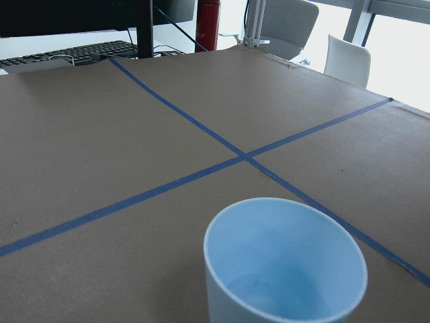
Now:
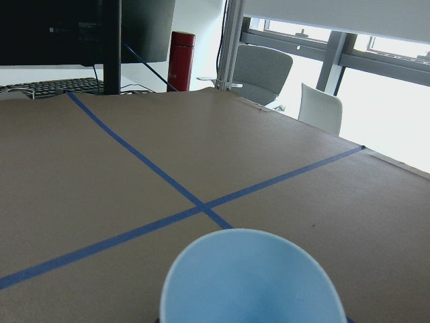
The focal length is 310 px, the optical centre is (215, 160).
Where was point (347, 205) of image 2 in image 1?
[373, 153]
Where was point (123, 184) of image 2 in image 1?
[175, 139]
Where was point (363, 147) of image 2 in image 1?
[391, 99]
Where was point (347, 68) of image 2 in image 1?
[376, 16]
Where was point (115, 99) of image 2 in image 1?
[152, 62]
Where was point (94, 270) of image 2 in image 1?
[166, 204]
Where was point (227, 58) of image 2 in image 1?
[255, 15]
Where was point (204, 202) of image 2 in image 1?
[245, 152]
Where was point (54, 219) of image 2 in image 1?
[126, 168]
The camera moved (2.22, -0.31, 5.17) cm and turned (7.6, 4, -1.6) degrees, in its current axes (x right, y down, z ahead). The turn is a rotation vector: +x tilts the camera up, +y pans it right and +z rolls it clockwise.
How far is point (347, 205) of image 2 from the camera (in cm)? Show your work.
Same point in image 1: (373, 153)
Lens distortion: small
With the camera's turn undone = (373, 153) rotated by (-7.6, -4, 1.6) degrees = (347, 198)
Shift in y = 198 - 205 = -7 px, too small to triangulate
Depth by eye ≈ 37.9 cm
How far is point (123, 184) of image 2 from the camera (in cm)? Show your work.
Same point in image 1: (175, 139)
Lens distortion: small
With the camera's turn undone = (175, 139) rotated by (-7.6, -4, 1.6) degrees = (153, 179)
Shift in x = 153 - 123 = 30 px
Pixels from centre = 153 - 215 = -62 px
Depth = (focal length × move right - pixels from centre × move ahead) / shift = (310 × 2.22 - (-62) × 5.17) / 30 = (688.2 - (-320.54)) / 30 = 1008.74 / 30 = 33.6 cm
